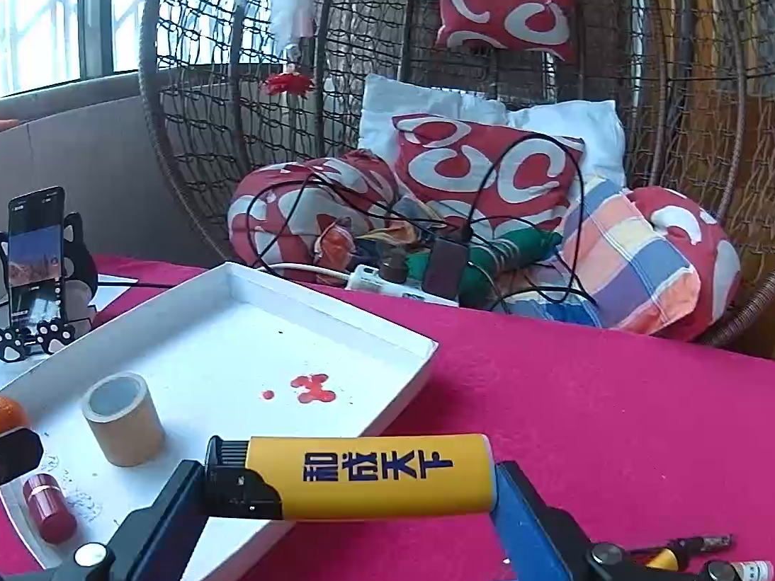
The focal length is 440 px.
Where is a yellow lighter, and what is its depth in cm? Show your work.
Location: (409, 475)
Edges: (349, 438), (350, 519)
Apparent span = √((350 − 349)² + (519 − 438)²) = 81 px
Real span ≈ 2.2 cm
Distance = focal length × real span ÷ apparent span = 440 × 2.2 ÷ 81 = 12.0 cm
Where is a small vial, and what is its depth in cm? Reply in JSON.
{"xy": [52, 516], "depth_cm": 20.9}
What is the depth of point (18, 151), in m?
0.437
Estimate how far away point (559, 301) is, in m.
0.492
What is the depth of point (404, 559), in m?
0.229
